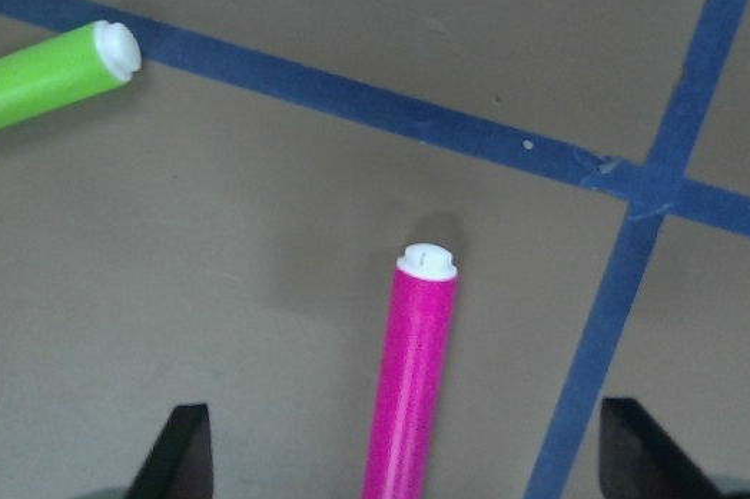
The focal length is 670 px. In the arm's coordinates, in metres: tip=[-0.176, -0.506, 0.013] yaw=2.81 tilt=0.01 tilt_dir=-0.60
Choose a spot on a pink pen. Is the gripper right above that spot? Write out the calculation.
Pink pen: pixel (421, 315)
Where the gripper would land: (399, 409)
Gap right in the image ~ 0.005 m
Gap up in the image ~ 0.024 m
Image right, in the arm's axes = (cos(yaw), sin(yaw)) = (cos(2.81), sin(2.81)) = (-0.946, 0.326)
Image up, in the arm's axes = (-sin(yaw), cos(yaw)) = (-0.326, -0.946)
Move = gap right * image right + gap up * image up = 0.005 * (-0.946, 0.326) + 0.024 * (-0.326, -0.946) = (-0.013, -0.021) m
Goal = tip + move = (-0.176, -0.506) + (-0.013, -0.021) = (-0.189, -0.527) m
Length of the move = sqrt((-0.013)**2 + (-0.021)**2) = 0.025 m
Lined up (within 0.02 m)? 0.025 >= 0.02, so no
